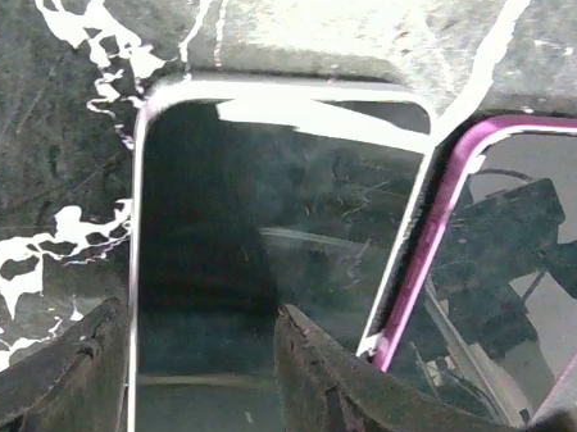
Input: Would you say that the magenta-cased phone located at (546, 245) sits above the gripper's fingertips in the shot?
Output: Yes.
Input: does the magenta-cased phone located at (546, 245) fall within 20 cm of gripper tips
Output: Yes.
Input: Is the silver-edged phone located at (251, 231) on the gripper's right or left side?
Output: Right.
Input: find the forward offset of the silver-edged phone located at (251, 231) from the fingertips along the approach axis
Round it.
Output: Around 0.01 m.
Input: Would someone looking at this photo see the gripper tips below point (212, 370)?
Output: No.
